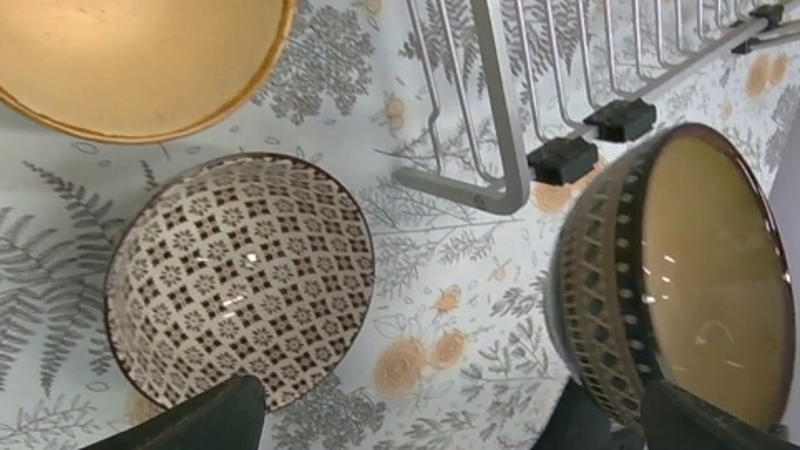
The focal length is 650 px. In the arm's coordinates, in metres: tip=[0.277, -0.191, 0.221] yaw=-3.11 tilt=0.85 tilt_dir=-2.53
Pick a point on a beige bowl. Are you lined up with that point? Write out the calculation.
Beige bowl: at (121, 24)
Going straight down, the gripper lands at: (149, 212)
Offset right in the image ≈ 0.002 m
Offset up in the image ≈ 0.073 m
Image right, in the arm's axes = (cos(yaw), sin(yaw)) = (cos(-3.11), sin(-3.11)) = (-1.000, -0.032)
Image up, in the arm's axes = (-sin(yaw), cos(yaw)) = (0.032, -1.000)
Move = offset right × image right + offset up × image up = 0.002 × (-1.000, -0.032) + 0.073 × (0.032, -1.000) = (0.000, -0.073) m
New position = tip + move = (0.277, -0.191) + (0.000, -0.073) = (0.277, -0.264) m
Distance to move = √(0.000² + (-0.073)²) = 0.073 m
Lined up (within 0.02 m)? 0.073 ≥ 0.02, so no
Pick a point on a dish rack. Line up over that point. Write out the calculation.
Dish rack: at (600, 5)
Going straight down, the gripper lands at: (149, 212)
Offset right in the image ≈ 0.307 m
Offset up in the image ≈ 0.077 m
Image right, in the arm's axes = (cos(yaw), sin(yaw)) = (cos(-3.11), sin(-3.11)) = (-1.000, -0.032)
Image up, in the arm's axes = (-sin(yaw), cos(yaw)) = (0.032, -1.000)
Move = offset right × image right + offset up × image up = 0.307 × (-1.000, -0.032) + 0.077 × (0.032, -1.000) = (-0.305, -0.087) m
New position = tip + move = (0.277, -0.191) + (-0.305, -0.087) = (-0.028, -0.278) m
Distance to move = √((-0.305)² + (-0.087)²) = 0.317 m
Lined up before moving (within 0.02 m)? 0.317 ≥ 0.02, so no
